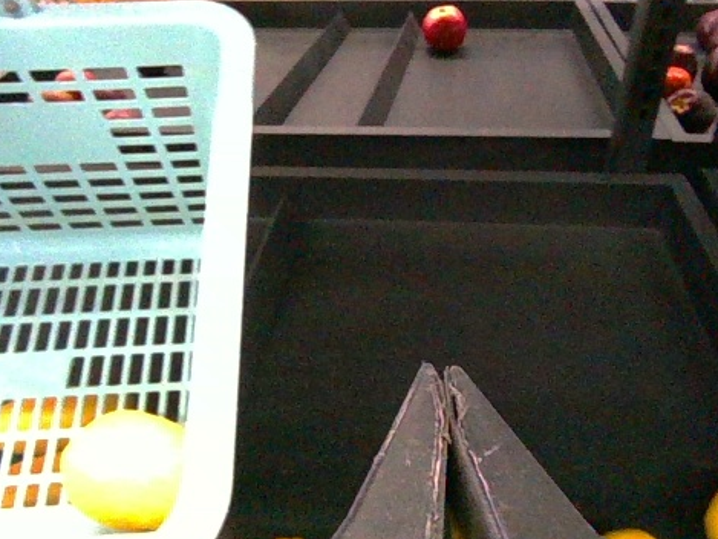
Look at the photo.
The point at (698, 173) appears at a camera distance of 783 mm.
From where the picture was taken, the point at (72, 65) is about 339 mm away.
The point at (112, 224) lies at roughly 451 mm from the camera.
Relative to the camera, the point at (201, 100) is deeper than the point at (391, 463) by 279 mm.
